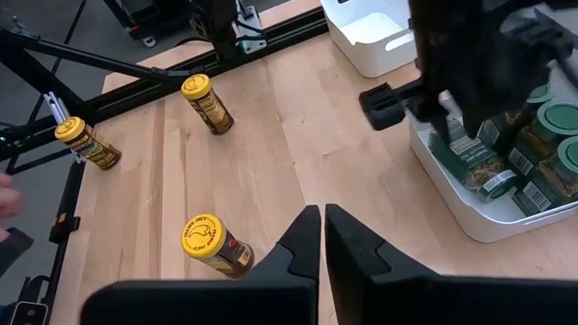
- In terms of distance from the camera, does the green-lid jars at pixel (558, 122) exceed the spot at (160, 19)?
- No.
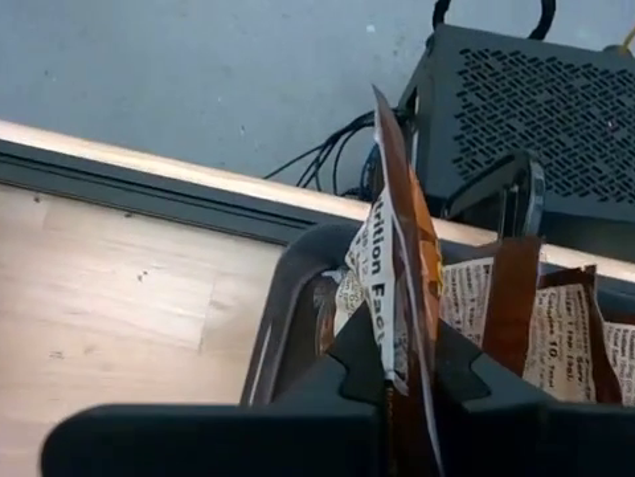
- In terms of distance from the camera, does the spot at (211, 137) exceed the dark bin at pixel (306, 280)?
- Yes.
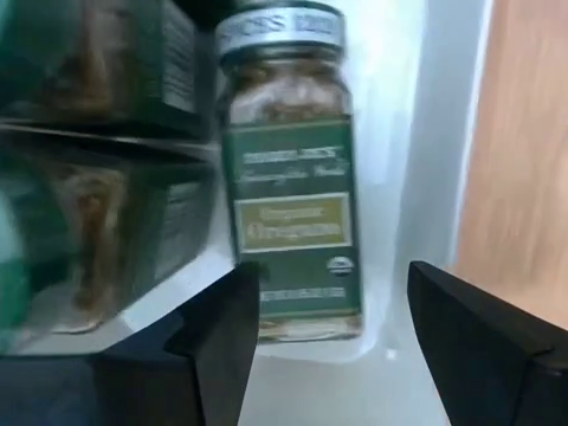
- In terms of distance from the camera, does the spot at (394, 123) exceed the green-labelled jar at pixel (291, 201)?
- Yes.
